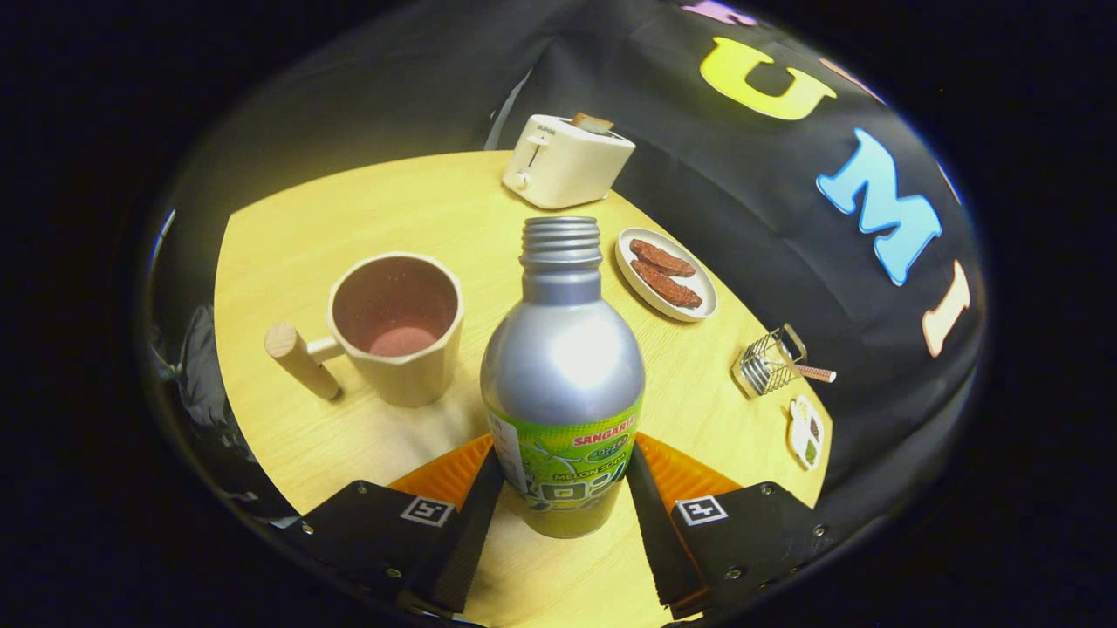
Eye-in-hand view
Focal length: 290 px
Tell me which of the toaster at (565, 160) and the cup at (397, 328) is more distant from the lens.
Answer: The toaster is further away.
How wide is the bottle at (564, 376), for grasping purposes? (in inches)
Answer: Approximately 2.1 in.
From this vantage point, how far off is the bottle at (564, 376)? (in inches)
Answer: Depth: 3.2 in.
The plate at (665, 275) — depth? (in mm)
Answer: Somewhere near 400 mm.
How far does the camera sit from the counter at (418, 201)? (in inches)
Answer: I'd say 14.2 in.
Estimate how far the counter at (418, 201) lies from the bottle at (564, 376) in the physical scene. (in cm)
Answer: It comes to 43.0 cm.
